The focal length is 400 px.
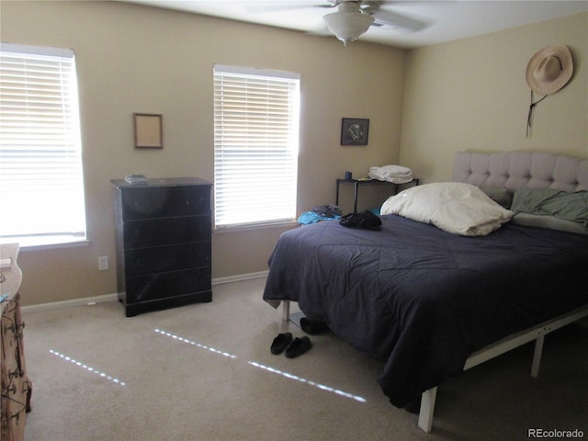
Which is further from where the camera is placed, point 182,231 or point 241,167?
point 241,167

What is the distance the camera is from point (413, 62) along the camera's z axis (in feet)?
14.6

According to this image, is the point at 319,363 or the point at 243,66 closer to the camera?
the point at 319,363

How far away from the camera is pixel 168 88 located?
11.0 ft

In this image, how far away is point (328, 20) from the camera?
2.74m

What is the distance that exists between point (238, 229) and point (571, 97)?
305 cm

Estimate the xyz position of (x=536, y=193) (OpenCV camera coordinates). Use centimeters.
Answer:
(193, -22, 315)

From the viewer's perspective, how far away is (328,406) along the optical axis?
215 centimetres

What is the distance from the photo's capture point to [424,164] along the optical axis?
4.46m

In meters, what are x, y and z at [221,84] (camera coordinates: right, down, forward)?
(-0.66, -1.24, 3.61)

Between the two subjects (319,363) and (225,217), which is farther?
(225,217)

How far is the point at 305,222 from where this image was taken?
3920 millimetres

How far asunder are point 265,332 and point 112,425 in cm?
121

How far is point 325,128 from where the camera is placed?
4180 mm

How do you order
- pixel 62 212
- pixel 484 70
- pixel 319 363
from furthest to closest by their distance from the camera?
pixel 484 70 > pixel 62 212 > pixel 319 363

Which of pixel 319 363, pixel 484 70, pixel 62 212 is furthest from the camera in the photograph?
pixel 484 70

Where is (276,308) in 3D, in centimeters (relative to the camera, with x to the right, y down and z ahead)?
(-14, 68, 304)

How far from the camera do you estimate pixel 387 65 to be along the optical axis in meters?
4.41

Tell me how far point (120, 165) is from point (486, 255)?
2.82 m

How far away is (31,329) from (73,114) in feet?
5.39

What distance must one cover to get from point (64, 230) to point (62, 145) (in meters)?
0.67

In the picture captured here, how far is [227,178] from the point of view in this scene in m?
3.80

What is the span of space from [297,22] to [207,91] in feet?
3.31
